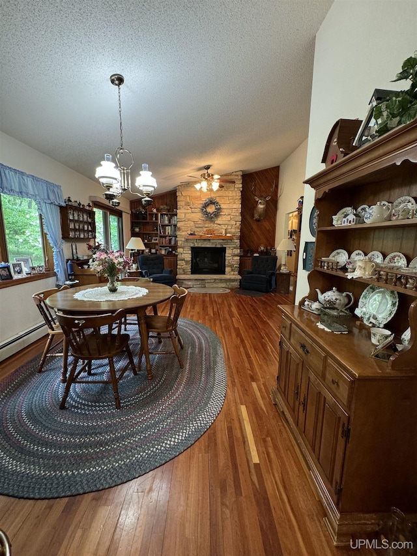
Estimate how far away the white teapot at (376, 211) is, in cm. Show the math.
Edges: (364, 213), (391, 213)
Physical size: about 13.4 cm
Apparent size = 391 - 364 = 27 px
Focal length: about 230 px
Depth = focal length * physical size / apparent size = 230 * 13.4 / 27 = 114.1 cm
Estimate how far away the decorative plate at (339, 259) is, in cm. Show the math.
Edges: (333, 251), (345, 265)
Physical size: about 13.0 cm
Apparent size = sqrt((345 - 333)^2 + (265 - 251)^2) = 18 px
Depth = focal length * physical size / apparent size = 230 * 13.0 / 18 = 166.1 cm
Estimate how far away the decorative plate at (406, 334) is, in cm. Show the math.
Edges: (409, 326), (404, 345)
Physical size: about 9.2 cm
Apparent size = sqrt((409 - 404)^2 + (345 - 326)^2) = 20 px
Depth = focal length * physical size / apparent size = 230 * 9.2 / 20 = 105.8 cm
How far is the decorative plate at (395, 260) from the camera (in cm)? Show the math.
Edges: (384, 259), (407, 262)
Physical size: about 12.0 cm
Apparent size = sqrt((407 - 384)^2 + (262 - 259)^2) = 23 px
Depth = focal length * physical size / apparent size = 230 * 12.0 / 23 = 120.0 cm
